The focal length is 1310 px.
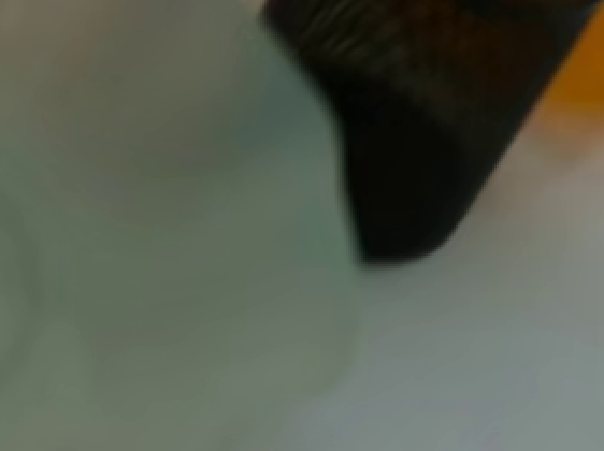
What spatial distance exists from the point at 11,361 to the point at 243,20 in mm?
102

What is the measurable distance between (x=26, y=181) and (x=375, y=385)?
0.105 m

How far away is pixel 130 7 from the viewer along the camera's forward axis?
0.342m

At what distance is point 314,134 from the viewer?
317 millimetres

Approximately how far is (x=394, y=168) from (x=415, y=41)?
42 millimetres

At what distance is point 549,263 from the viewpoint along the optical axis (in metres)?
0.397

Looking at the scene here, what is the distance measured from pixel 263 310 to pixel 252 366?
0.014 m

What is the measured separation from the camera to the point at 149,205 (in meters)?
0.342

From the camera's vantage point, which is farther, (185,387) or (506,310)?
(506,310)

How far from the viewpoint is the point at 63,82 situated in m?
0.354

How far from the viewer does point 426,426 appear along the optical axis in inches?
13.32

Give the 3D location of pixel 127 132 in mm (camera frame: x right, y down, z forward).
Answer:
(-46, -25, 347)

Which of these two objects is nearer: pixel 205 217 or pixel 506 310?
pixel 205 217

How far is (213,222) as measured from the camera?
0.331 m

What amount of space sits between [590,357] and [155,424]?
0.135 m

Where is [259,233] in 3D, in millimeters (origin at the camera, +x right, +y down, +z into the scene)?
(-11, 2, 321)

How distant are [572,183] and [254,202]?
0.145 meters

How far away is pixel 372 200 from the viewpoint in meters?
0.356

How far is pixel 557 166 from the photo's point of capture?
1.413 feet

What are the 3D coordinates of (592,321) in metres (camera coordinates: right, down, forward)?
(0.086, 0.028, 0.386)
